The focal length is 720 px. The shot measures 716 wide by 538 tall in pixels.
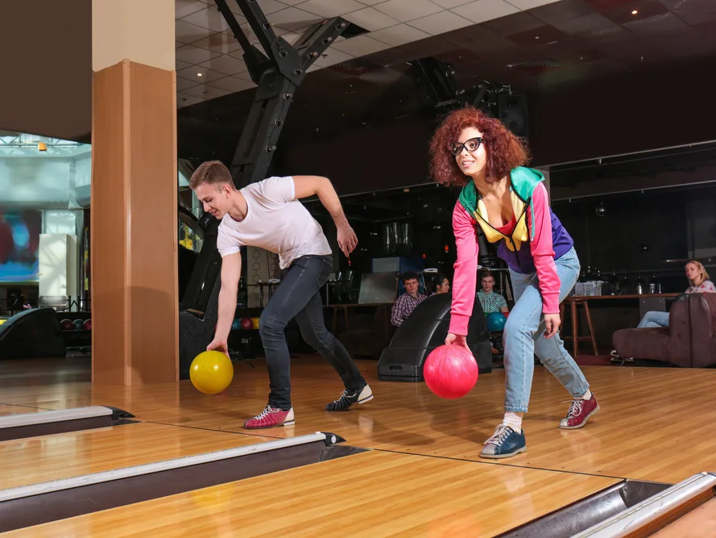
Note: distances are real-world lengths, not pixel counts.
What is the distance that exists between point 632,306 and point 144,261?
799 cm

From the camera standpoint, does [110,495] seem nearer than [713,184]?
Yes

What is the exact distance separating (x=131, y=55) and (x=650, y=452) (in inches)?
216

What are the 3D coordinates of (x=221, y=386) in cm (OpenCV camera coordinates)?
(-74, 64, 391)

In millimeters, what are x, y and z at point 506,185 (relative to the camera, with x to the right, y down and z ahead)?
(595, -331, 2874)

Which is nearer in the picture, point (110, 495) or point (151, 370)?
point (110, 495)

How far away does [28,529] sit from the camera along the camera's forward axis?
1.95 metres

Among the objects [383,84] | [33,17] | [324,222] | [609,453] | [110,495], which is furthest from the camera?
[324,222]

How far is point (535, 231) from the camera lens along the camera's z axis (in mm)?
2824

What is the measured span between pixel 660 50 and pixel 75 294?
10.4 meters

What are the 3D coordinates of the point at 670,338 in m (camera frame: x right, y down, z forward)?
(3.21, 0.71, 7.38)

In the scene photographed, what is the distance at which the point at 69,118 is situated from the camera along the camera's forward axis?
7.74 m

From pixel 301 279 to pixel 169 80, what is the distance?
12.4 feet

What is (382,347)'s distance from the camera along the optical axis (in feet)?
30.9

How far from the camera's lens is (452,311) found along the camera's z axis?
2.91 meters

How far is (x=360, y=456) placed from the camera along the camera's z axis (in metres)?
2.84

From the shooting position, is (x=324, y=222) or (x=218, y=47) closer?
(x=218, y=47)

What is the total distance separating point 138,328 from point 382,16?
4.31 metres

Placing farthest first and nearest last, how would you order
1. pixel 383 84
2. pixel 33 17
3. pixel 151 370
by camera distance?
pixel 383 84 > pixel 33 17 > pixel 151 370

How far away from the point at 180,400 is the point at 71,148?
1094 cm

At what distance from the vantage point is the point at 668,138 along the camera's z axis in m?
9.08

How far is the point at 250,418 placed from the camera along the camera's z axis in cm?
399

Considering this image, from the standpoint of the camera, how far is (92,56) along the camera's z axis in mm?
6987
